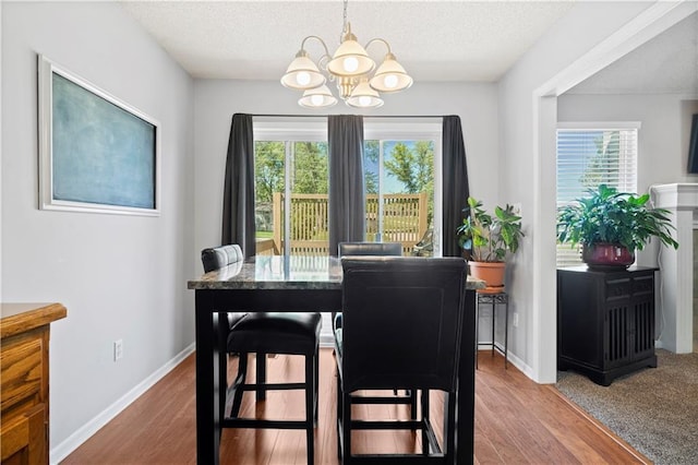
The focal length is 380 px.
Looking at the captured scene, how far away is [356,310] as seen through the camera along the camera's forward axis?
142 centimetres

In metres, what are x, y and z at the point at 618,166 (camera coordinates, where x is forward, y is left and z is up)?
(3.83, -2.72, 0.66)

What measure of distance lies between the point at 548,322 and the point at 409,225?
1.57 metres

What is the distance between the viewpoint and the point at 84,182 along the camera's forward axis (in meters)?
2.14

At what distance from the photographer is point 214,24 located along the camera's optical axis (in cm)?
272

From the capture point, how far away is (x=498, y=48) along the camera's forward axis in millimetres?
3080

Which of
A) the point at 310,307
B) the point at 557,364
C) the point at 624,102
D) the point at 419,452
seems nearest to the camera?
the point at 310,307

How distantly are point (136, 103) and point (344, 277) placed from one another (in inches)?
89.4

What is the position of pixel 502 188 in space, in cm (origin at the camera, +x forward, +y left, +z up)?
(370, -149, 43)

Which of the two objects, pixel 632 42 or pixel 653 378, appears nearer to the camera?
pixel 632 42

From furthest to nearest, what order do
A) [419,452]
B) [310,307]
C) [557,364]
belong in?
[557,364] → [419,452] → [310,307]

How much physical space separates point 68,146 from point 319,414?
6.85 feet

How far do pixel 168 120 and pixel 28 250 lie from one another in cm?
179

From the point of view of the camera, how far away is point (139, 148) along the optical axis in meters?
2.75

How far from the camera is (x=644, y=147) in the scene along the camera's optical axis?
383 cm

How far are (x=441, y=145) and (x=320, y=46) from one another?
5.05ft

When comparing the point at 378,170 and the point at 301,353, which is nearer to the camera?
the point at 301,353

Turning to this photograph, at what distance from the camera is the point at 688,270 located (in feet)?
11.8

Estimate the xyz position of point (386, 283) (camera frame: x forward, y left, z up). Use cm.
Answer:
(139, -14, -18)

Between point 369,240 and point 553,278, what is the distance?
169cm

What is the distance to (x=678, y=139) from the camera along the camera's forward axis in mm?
3844

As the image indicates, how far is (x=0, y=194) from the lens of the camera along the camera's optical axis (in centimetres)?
162

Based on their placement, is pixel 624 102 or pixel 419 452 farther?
pixel 624 102
